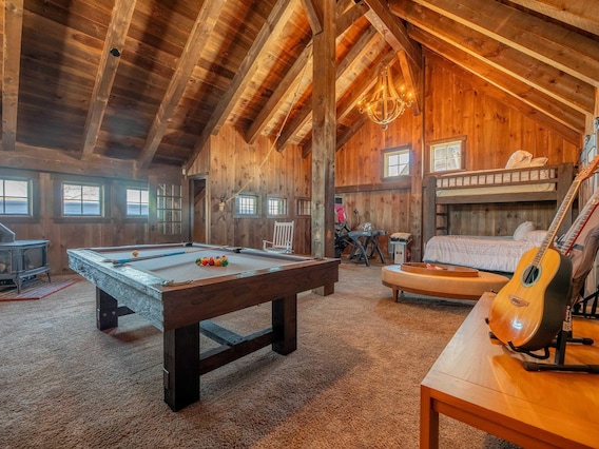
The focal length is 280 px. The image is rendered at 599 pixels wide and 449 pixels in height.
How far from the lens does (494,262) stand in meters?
4.21

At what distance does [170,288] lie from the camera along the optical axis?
1252 mm

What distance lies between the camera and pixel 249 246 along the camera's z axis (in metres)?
6.55

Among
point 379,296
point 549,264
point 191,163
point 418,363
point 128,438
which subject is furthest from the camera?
point 191,163

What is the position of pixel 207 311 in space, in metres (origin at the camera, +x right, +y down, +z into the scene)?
(-0.44, 0.41, 1.35)

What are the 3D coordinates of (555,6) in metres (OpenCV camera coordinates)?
(1.79, -1.52, 1.95)

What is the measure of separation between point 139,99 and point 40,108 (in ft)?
4.19

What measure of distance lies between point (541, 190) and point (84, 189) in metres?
7.60

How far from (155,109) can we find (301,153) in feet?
12.4

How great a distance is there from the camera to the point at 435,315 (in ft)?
9.82

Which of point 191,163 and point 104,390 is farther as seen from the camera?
point 191,163

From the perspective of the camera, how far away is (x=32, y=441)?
4.29 ft

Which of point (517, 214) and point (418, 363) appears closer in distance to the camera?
point (418, 363)

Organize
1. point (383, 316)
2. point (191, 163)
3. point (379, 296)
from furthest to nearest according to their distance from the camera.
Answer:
point (191, 163) → point (379, 296) → point (383, 316)

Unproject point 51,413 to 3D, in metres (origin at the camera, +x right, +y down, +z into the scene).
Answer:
(-1.29, 0.98, 1.49)

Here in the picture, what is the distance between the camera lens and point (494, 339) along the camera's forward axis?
1351mm

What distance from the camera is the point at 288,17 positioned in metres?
3.86

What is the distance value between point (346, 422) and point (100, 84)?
4608mm

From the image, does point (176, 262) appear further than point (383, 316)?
No

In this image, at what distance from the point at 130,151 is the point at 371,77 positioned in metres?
5.12

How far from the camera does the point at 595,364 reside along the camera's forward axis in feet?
3.80

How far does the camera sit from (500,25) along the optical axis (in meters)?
2.77

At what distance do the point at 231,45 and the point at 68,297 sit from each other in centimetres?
415
